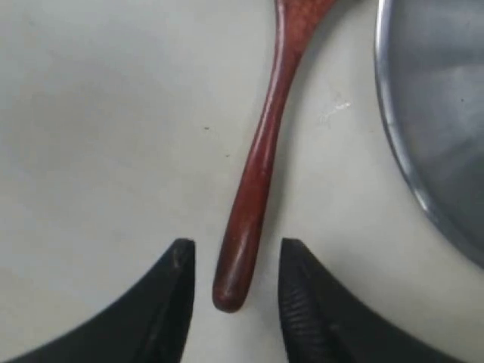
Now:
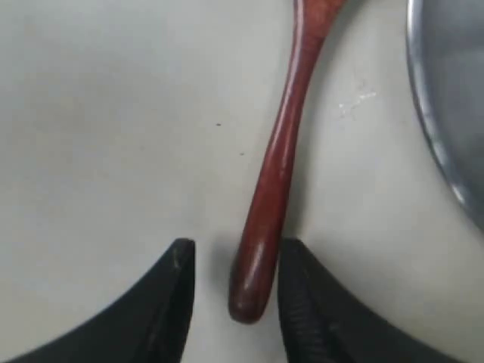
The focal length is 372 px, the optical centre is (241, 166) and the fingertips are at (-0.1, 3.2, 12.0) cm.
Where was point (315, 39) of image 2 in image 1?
[294, 54]
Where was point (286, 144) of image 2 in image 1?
[267, 147]
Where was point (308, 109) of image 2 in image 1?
[288, 117]
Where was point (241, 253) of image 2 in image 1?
[225, 247]
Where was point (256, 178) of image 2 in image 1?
[240, 177]
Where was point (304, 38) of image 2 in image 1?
[285, 53]
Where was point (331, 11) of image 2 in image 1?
[309, 28]
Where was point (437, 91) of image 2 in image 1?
[401, 104]
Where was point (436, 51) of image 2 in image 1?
[401, 68]
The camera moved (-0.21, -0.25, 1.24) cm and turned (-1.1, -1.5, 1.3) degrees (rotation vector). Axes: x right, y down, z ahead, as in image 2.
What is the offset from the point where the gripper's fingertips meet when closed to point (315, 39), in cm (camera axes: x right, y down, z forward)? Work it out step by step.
Same point in image 1: (294, 54)
Lens distortion: small
Corrected for the turn = (294, 54) rotated by (1.1, 1.5, -1.3) degrees = (302, 44)
Shift in x = 302 - 315 = -13 px
Pixels from centre = 302 - 241 = 61 px
Depth = (focal length · move right - pixels from centre · move ahead) / shift = (372 · (-0.21) - 61 · 1.24) / (-13) = (-78.12 - 75.64) / (-13) = -153.76 / (-13) = 11.8 cm
Right of the camera = (x - centre x) · depth / focal length = (315 - 241) · 11.8 / 372 = 2.3 cm
Down from the camera = (y - centre y) · depth / focal length = (39 - 166) · 11.8 / 372 = -4.0 cm
Offset = (right, down, depth) - fingertips = (2.3, -4.0, 11.8) - (-0.1, 3.2, 12.0) = (2.4, -7.2, -0.2) cm
If I closed now, would that point be between the fingertips? no
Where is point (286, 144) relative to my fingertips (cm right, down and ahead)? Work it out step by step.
Same point in image 1: (267, 147)
Lens distortion: small
Corrected for the turn = (267, 147) rotated by (1.1, 1.5, -1.3) degrees = (276, 139)
Shift in x = 276 - 286 = -10 px
Pixels from centre = 276 - 241 = 35 px
Depth = (focal length · move right - pixels from centre · move ahead) / shift = (372 · (-0.21) - 35 · 1.24) / (-10) = (-78.12 - 43.4) / (-10) = -121.52 / (-10) = 12.2 cm
Right of the camera = (x - centre x) · depth / focal length = (286 - 241) · 12.2 / 372 = 1.5 cm
Down from the camera = (y - centre y) · depth / focal length = (144 - 166) · 12.2 / 372 = -0.7 cm
Offset = (right, down, depth) - fingertips = (1.5, -0.7, 12.2) - (-0.1, 3.2, 12.0) = (1.6, -3.9, 0.2) cm
If I closed now, would that point be between the fingertips? no
